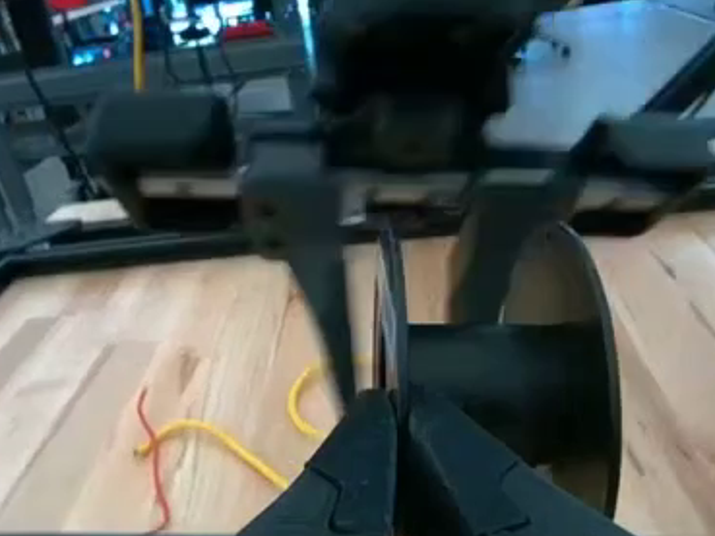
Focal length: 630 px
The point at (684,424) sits 30.9cm from the camera.
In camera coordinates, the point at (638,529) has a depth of 26.1cm.
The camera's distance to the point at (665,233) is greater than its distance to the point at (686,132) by 29.4cm.
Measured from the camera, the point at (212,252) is 54.3cm away.
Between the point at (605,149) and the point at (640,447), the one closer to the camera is the point at (605,149).
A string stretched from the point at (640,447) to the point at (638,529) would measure 4.8cm.
